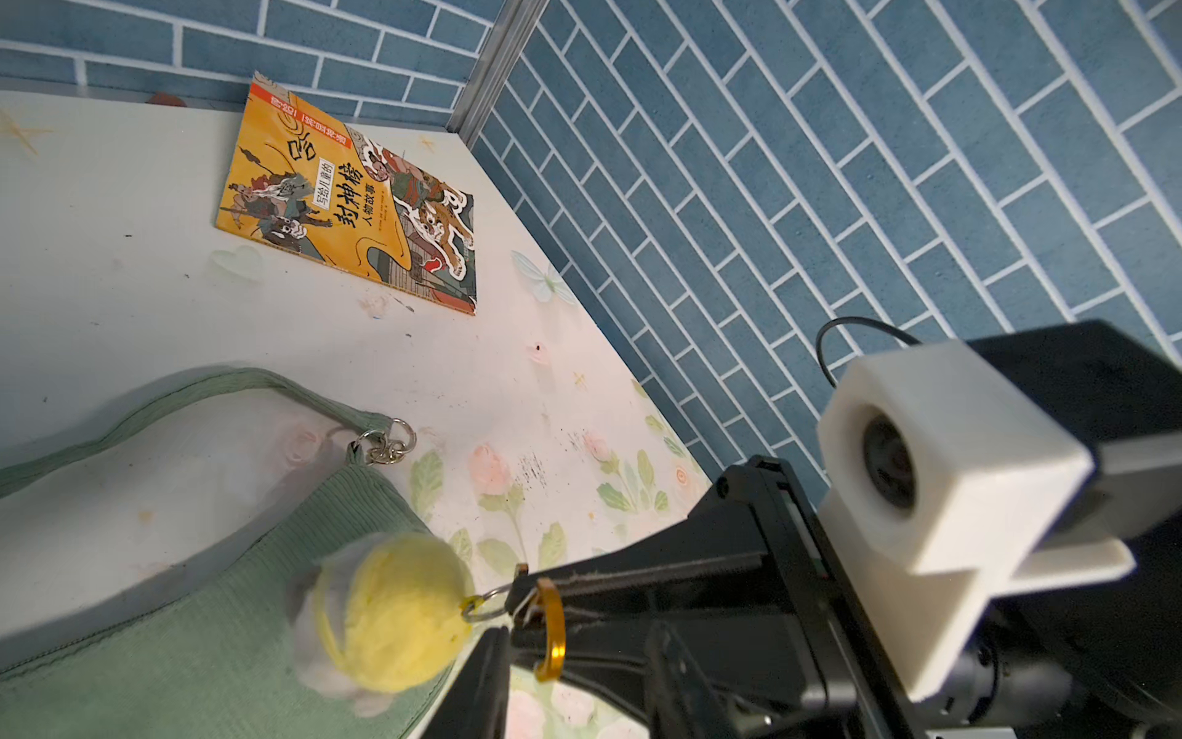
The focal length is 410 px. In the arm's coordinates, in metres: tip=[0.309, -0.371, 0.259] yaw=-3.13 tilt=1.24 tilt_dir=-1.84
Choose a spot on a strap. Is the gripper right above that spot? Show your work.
Strap: at (248, 378)
Spot straight below the gripper: (318, 703)
Offset right in the picture ≈ -0.109 m
Offset up in the picture ≈ 0.172 m
Picture right, in the arm's axes = (cos(yaw), sin(yaw)) = (cos(-3.13), sin(-3.13)) = (-1.000, -0.012)
Picture up, in the arm's axes = (-sin(yaw), cos(yaw)) = (0.012, -1.000)
Move = offset right × picture right + offset up × picture up = -0.109 × (-1.000, -0.012) + 0.172 × (0.012, -1.000) = (0.111, -0.171) m
New position = tip + move = (0.309, -0.371) + (0.111, -0.171) = (0.420, -0.542) m
Distance to move = √(0.111² + (-0.171)²) = 0.204 m
Lined up (within 0.02 m)? 0.204 ≥ 0.02, so no
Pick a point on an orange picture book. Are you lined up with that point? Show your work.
Orange picture book: at (322, 196)
Spot straight below the gripper: (318, 703)
Offset right in the picture ≈ -0.132 m
Offset up in the picture ≈ 0.365 m
Picture right, in the arm's axes = (cos(yaw), sin(yaw)) = (cos(-3.13), sin(-3.13)) = (-1.000, -0.012)
Picture up, in the arm's axes = (-sin(yaw), cos(yaw)) = (0.012, -1.000)
Move = offset right × picture right + offset up × picture up = -0.132 × (-1.000, -0.012) + 0.365 × (0.012, -1.000) = (0.136, -0.363) m
New position = tip + move = (0.309, -0.371) + (0.136, -0.363) = (0.445, -0.734) m
Distance to move = √(0.136² + (-0.363)²) = 0.388 m
Lined up (within 0.02 m)? 0.388 ≥ 0.02, so no
